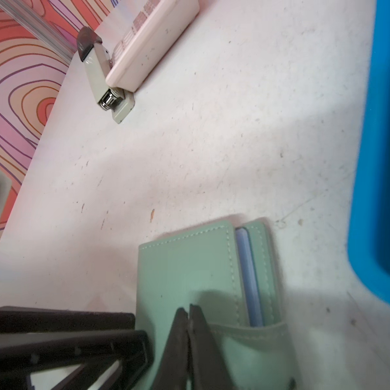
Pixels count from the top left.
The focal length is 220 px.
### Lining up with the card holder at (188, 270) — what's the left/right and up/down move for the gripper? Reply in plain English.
In the wrist camera view, aligning the jaws with the card holder at (188, 270) takes a move of 0.2 centimeters to the right and 0.5 centimeters up.

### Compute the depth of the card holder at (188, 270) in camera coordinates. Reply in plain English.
The depth of the card holder at (188, 270) is 11.1 centimeters.

